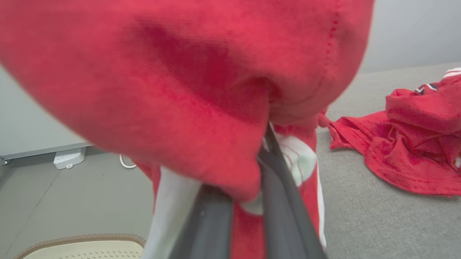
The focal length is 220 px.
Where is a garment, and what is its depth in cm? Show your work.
Position in the image: (442, 140)
Endpoints: (422, 86), (428, 194)
Size in pixels = √((428 - 422)² + (194 - 86)²) = 108 px
Physical size ≈ 11.6 cm
Distance from the camera = focal length × physical size / size in pixels = 220 × 11.6 / 108 = 23.6 cm
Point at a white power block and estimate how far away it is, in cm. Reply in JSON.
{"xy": [69, 158], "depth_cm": 80.7}
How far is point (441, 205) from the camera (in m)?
0.216
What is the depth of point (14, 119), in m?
0.696
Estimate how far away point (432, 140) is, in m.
0.242
